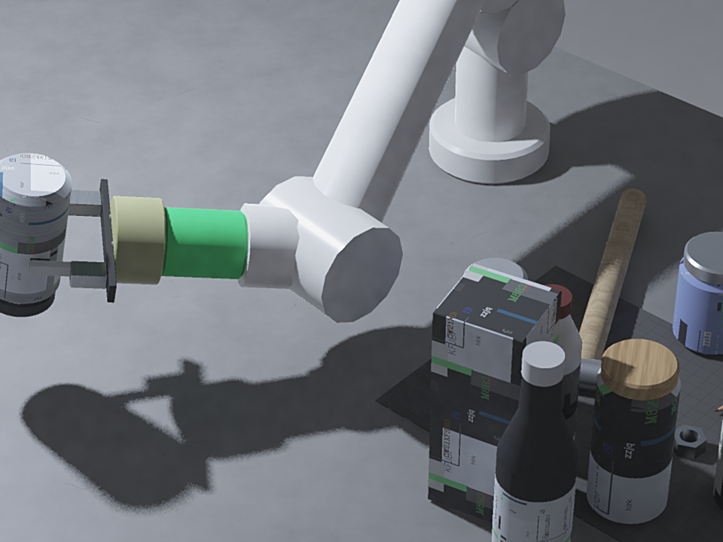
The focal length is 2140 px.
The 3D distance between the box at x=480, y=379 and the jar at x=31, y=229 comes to 0.38 m.
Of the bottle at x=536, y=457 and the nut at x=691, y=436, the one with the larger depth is the nut.
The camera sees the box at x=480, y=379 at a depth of 1.63 m.
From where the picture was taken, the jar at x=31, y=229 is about 1.71 m away.
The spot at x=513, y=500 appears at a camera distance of 1.58 m.
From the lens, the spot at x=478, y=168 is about 2.08 m away.
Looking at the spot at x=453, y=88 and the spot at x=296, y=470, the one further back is the spot at x=453, y=88.
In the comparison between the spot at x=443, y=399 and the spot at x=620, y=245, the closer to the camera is the spot at x=443, y=399.
